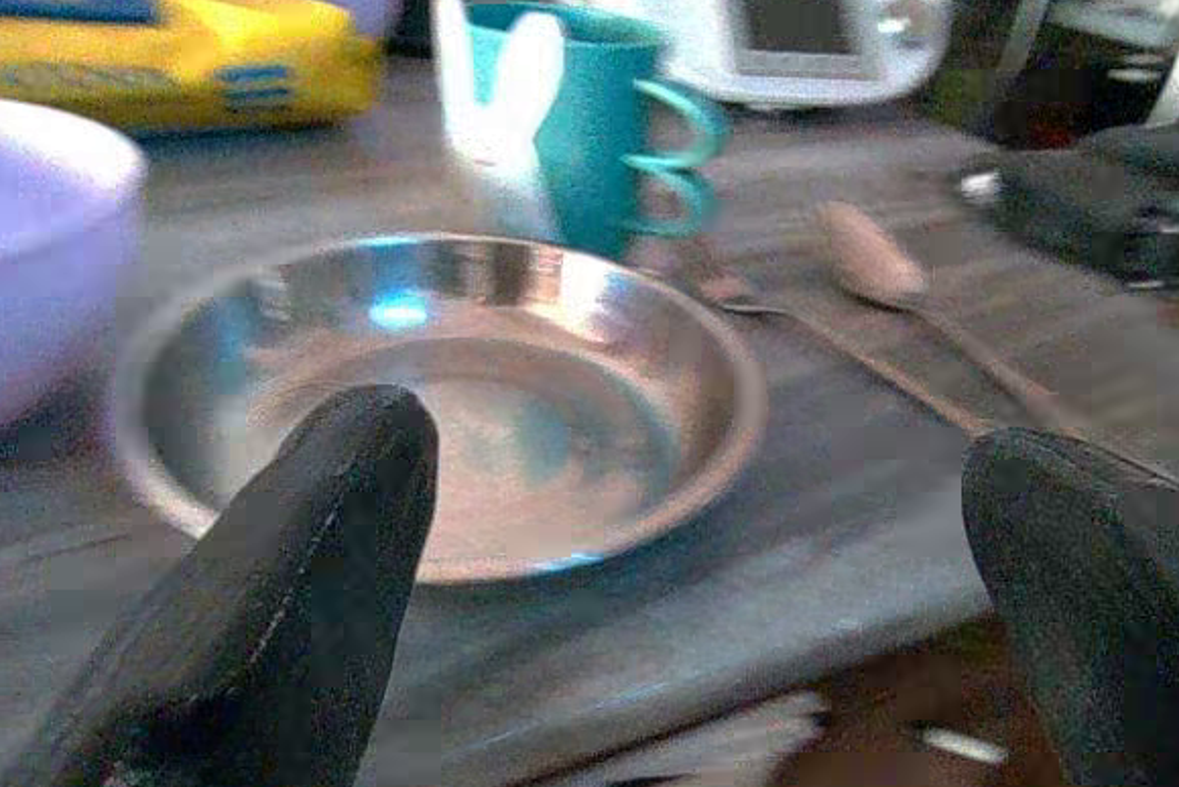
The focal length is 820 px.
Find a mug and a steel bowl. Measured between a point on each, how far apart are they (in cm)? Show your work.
Mug: at (547, 88), depth ~ 25.7 cm
Steel bowl: at (598, 405), depth ~ 23.9 cm
Difference in the image plane ~ 10.1 cm
Depth difference = 25.7 - 23.9 = 1.8 cm
Distance = sqrt(difference in the image plane**2 + depth difference**2) = sqrt(10.1**2 + 1.8**2) = 10.3 cm
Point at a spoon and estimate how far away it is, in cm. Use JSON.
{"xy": [873, 267], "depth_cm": 33.6}
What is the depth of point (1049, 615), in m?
0.082
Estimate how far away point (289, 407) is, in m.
0.215
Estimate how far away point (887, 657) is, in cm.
20.0
